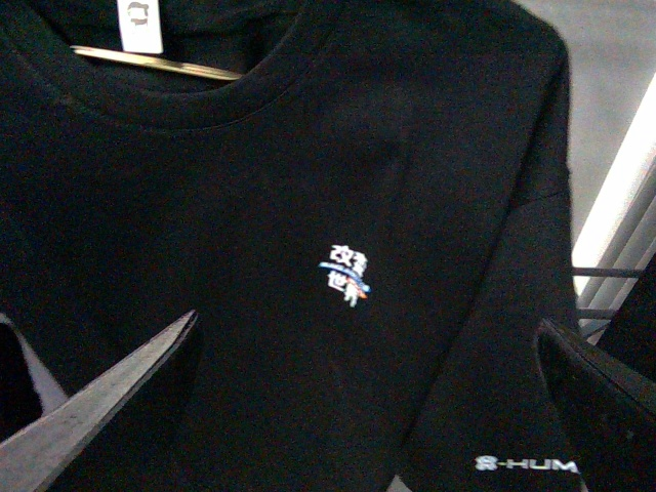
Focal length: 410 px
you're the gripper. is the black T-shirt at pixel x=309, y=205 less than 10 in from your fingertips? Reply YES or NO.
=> YES
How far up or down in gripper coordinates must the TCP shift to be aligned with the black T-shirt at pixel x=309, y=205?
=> down 1.2 in
